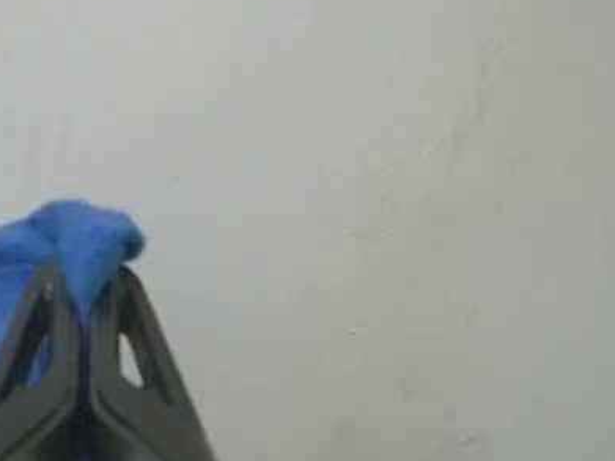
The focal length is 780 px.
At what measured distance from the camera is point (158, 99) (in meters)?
0.415

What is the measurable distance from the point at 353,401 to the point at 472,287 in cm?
9.4

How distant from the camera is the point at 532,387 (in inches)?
18.60

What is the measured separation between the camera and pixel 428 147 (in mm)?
427

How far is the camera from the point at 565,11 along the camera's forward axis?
0.411 meters

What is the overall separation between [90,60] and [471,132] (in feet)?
0.657

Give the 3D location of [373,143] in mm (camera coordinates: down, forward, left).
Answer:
(-45, 426, -32)

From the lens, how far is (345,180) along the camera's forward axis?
1.415 feet

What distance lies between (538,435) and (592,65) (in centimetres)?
20.3

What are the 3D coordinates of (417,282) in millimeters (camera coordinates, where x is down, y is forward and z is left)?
(27, 450, -56)

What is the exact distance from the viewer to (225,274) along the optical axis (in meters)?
0.448

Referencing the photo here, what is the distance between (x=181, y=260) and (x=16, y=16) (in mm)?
166

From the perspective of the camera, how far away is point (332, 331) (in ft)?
1.509

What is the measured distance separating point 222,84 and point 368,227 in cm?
10.9

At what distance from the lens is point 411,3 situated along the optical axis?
1.335ft

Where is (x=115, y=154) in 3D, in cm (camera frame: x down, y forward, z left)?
(-4.2, 42.4, 10.5)

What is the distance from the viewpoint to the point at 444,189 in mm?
434
